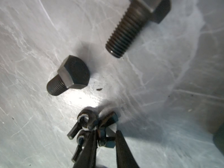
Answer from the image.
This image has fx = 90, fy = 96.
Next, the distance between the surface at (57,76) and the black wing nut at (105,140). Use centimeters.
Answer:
7.1
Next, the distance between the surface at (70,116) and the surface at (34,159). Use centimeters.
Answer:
11.8
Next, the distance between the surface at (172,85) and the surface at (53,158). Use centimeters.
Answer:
17.8
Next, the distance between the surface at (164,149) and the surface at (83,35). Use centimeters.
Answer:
12.5
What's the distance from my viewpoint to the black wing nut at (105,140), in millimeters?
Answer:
91
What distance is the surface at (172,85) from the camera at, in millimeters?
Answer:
78
